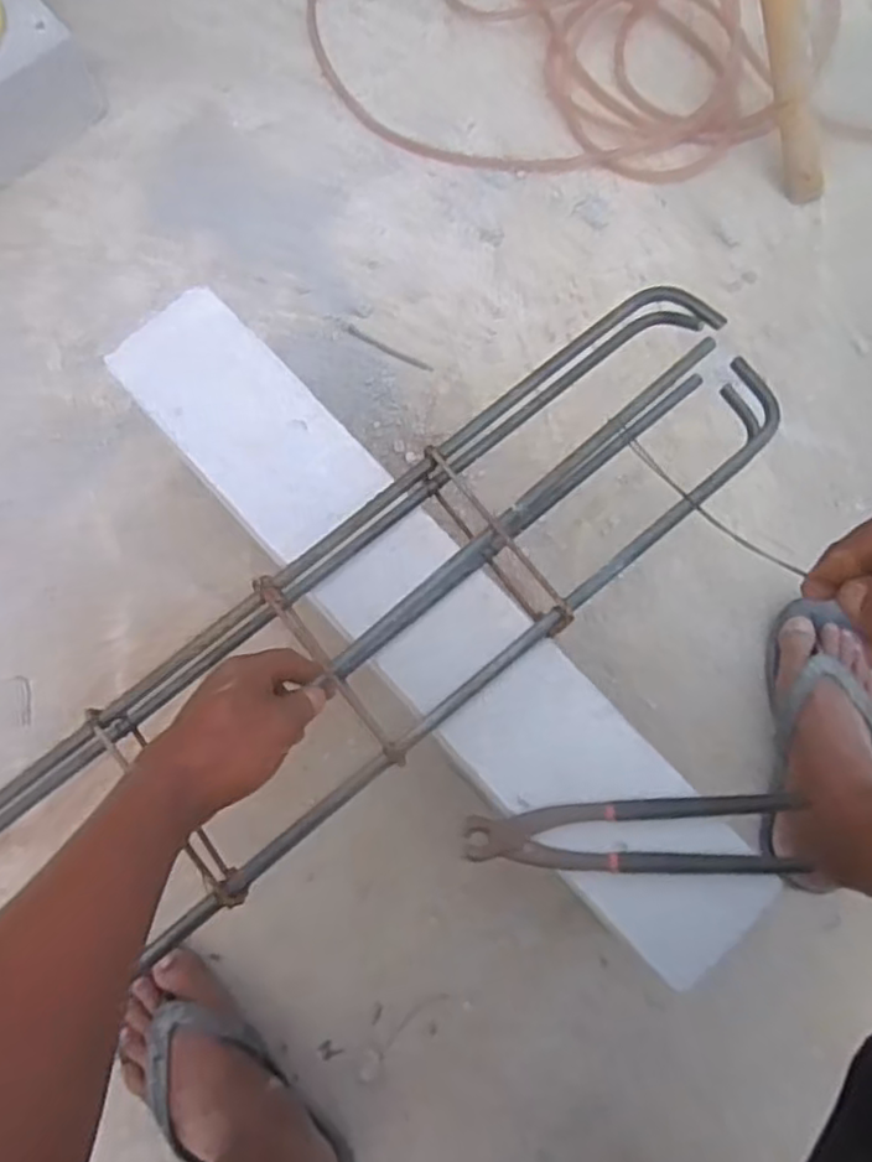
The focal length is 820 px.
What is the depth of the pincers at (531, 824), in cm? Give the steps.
Edge pixels: (468, 860), (788, 860)
True size ≈ 20.8 cm
Size in pixels = 788 − 468 = 320 px
Depth = focal length × true size ÷ size in pixels = 820 × 20.8 ÷ 320 = 53.3 cm
